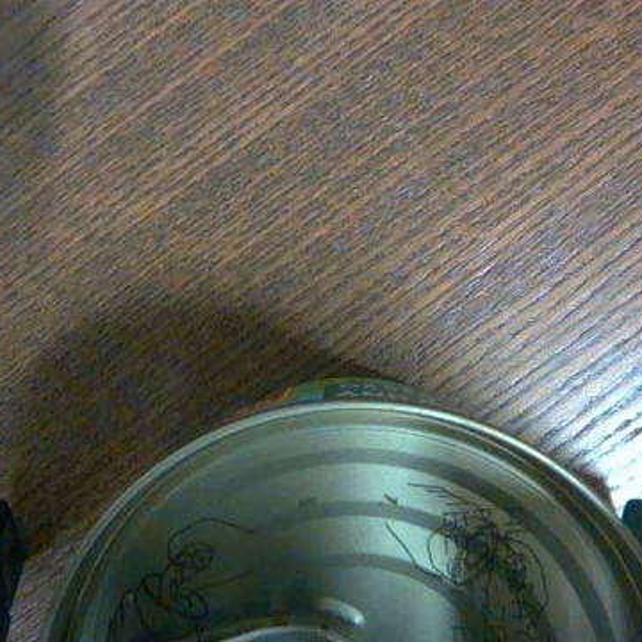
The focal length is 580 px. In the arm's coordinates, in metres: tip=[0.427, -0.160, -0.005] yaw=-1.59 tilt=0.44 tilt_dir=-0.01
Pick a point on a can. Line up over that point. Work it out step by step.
Can: at (353, 518)
Spot straight below the gripper: (317, 532)
Offset right in the picture ≈ 0.005 m
Offset up in the picture ≈ 0.011 m
Picture right, in the arm's axes = (cos(yaw), sin(yaw)) = (cos(-1.59), sin(-1.59)) = (-0.019, -1.000)
Picture up, in the arm's axes = (-sin(yaw), cos(yaw)) = (1.000, -0.019)
Move = offset right × picture right + offset up × picture up = 0.005 × (-0.019, -1.000) + 0.011 × (1.000, -0.019) = (0.011, -0.005) m
Goal = tip + move = (0.427, -0.160) + (0.011, -0.005) = (0.438, -0.165) m
Length of the move = √(0.011² + (-0.005)²) = 0.012 m
Lined up before the move (within 0.02 m)? 0.012 < 0.02, so yes
